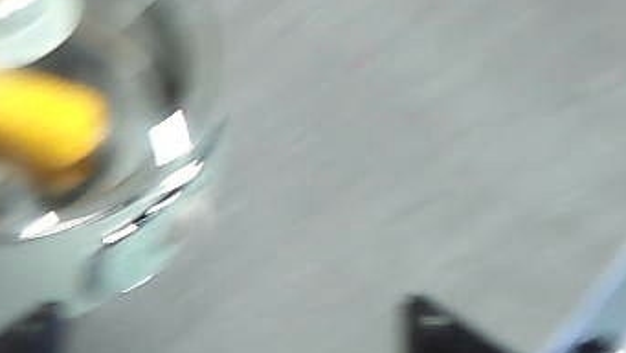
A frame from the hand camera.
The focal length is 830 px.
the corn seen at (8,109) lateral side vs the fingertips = left
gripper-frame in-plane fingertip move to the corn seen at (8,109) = left: 5.2 inches, down: 2.9 inches
